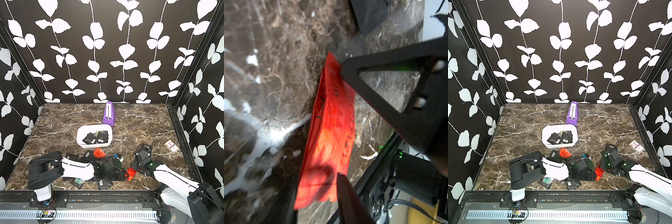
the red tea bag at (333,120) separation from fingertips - 0.044 meters.
